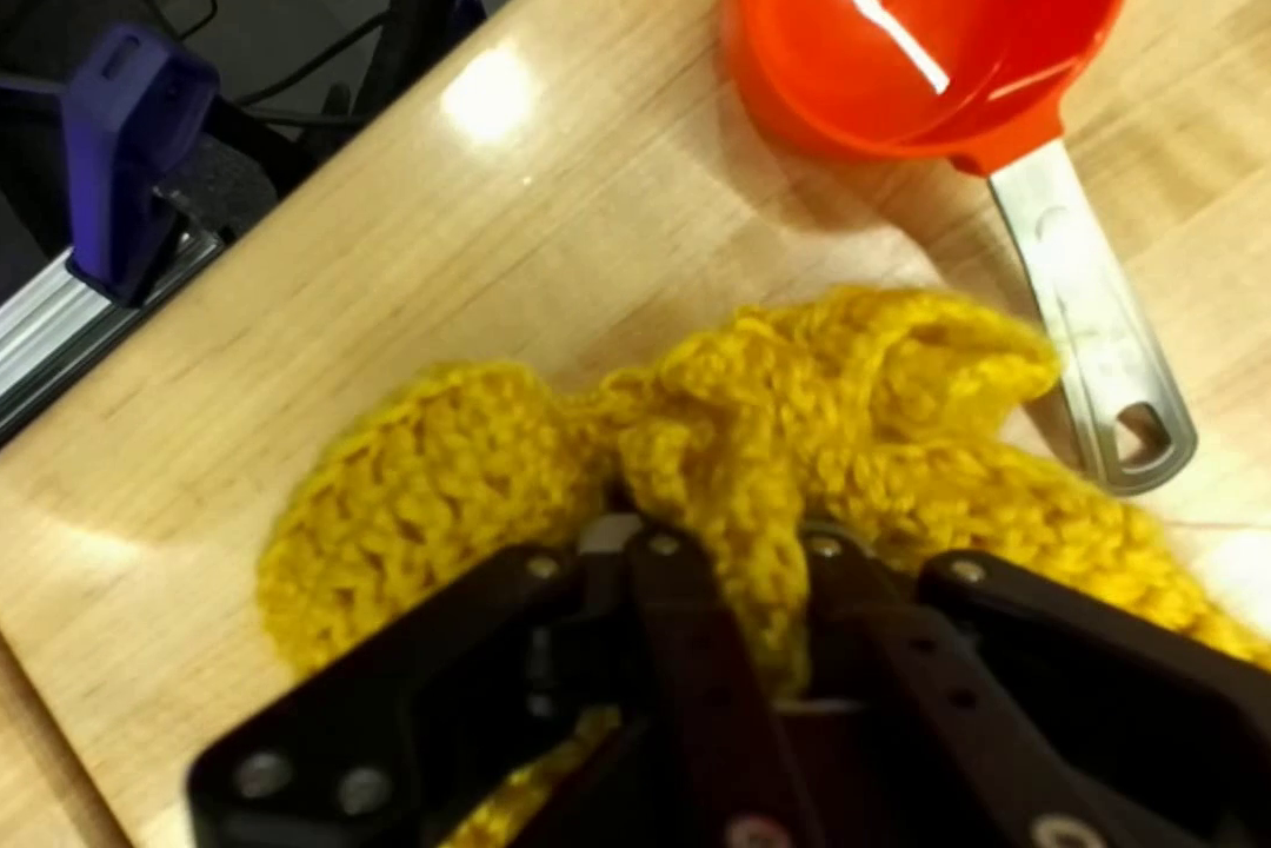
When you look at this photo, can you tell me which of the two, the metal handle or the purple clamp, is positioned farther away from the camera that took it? the purple clamp
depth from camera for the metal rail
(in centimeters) 29.0 cm
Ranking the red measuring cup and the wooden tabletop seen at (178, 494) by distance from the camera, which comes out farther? the wooden tabletop
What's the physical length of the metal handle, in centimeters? 6.9 cm
